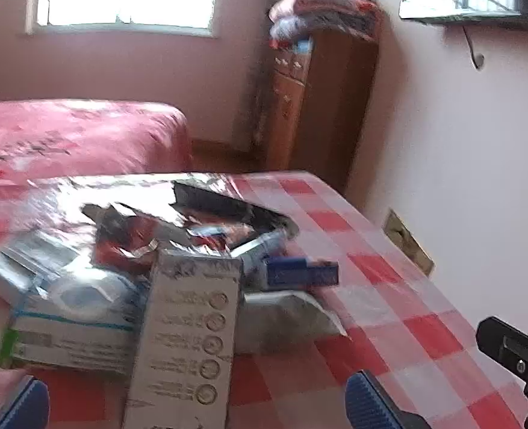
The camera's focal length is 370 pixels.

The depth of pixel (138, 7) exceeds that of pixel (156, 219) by 201.6 cm.
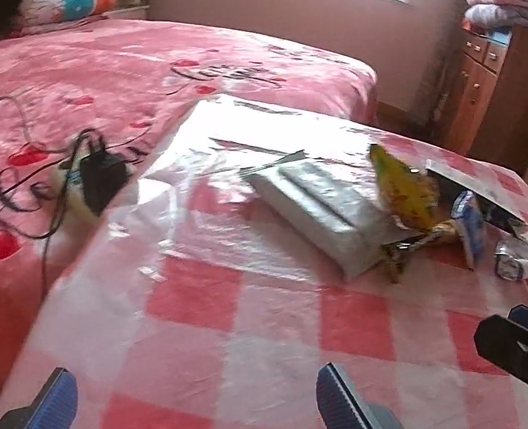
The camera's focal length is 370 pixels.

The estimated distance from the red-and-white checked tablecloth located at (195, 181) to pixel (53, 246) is 17.7 cm.
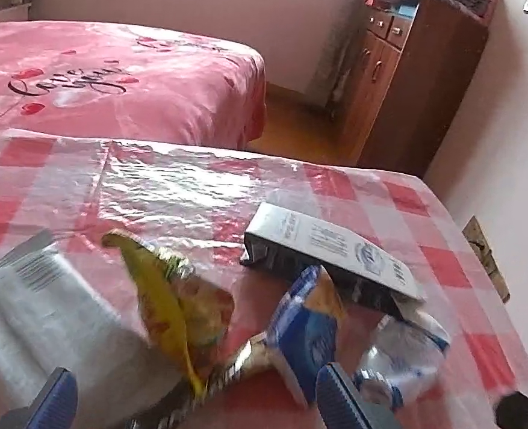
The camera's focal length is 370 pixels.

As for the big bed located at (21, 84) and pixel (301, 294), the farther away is the big bed located at (21, 84).
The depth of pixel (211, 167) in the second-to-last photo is 36.3 cm.
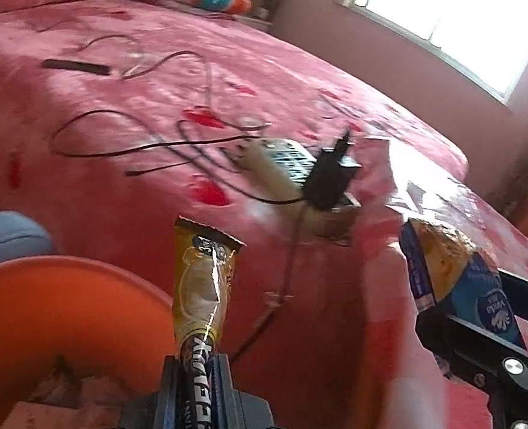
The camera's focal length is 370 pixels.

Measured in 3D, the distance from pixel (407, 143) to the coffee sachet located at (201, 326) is 104.6 cm.
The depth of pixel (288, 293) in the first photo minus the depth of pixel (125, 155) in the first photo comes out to -65.0 cm.
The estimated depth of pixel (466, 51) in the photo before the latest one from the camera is 118.9 cm.
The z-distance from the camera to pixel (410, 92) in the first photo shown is 122.2 cm.
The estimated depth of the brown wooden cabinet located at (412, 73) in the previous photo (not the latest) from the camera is 129.2 cm.
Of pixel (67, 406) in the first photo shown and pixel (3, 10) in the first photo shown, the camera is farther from pixel (3, 10) in the first photo shown.
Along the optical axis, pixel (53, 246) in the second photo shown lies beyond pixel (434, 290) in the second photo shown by 7.3 cm.
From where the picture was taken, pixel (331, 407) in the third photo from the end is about 9.8 cm away.
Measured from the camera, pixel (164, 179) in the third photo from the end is 31.7 cm away.
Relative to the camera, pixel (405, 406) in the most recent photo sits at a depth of 13.5 cm.
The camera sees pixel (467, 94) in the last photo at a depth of 231.5 cm.
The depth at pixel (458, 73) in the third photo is 124.9 cm.
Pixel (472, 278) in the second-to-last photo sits 36.2 cm from the camera.
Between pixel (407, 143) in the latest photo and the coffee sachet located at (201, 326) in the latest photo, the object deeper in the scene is pixel (407, 143) in the latest photo.
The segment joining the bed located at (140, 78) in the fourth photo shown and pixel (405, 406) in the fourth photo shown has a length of 71.8 cm.
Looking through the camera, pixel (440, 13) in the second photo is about 205.4 cm away.
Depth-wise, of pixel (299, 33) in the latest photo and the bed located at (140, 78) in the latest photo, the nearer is the bed located at (140, 78) in the latest photo.
